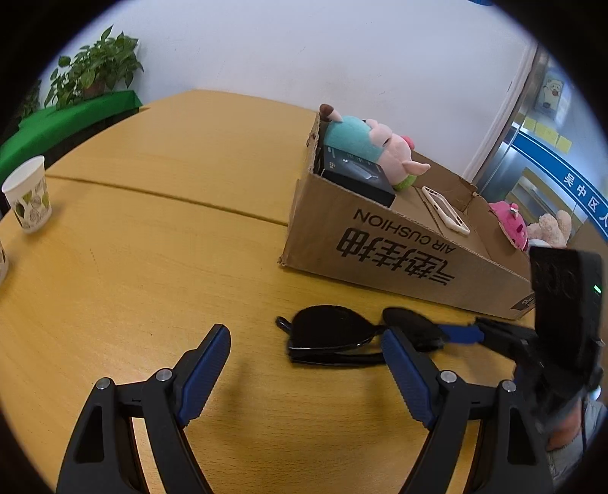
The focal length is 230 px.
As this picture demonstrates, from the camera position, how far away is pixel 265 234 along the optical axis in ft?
0.773

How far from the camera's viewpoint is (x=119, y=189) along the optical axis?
0.705ft

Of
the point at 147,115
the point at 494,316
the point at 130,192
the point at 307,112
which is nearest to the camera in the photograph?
the point at 130,192

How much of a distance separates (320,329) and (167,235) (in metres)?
0.165

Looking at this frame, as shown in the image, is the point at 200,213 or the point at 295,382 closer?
the point at 295,382

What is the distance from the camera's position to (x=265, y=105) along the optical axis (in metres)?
0.649

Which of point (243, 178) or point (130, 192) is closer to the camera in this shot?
point (130, 192)

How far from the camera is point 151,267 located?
169mm

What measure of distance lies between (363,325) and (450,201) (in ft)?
1.607

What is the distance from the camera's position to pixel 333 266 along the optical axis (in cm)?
20.3

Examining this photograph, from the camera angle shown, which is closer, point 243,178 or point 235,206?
point 235,206

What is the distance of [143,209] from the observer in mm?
207

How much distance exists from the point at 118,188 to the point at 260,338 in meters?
0.257

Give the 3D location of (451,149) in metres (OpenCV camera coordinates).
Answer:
(0.669, -0.524, 0.835)

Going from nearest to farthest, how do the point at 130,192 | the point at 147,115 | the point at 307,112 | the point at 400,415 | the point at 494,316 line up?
the point at 400,415 < the point at 130,192 < the point at 494,316 < the point at 147,115 < the point at 307,112

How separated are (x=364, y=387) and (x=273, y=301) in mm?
99

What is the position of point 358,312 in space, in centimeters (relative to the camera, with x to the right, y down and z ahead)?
(4.7, 4.4, 20.2)

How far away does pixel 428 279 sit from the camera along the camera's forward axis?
8.12 inches

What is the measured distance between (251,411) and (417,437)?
5.14 inches

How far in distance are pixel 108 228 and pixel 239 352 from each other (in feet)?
0.610

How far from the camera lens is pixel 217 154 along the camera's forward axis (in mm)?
319

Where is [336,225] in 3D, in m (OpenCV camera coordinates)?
(0.022, -0.027, 0.167)

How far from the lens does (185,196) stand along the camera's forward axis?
23.5cm
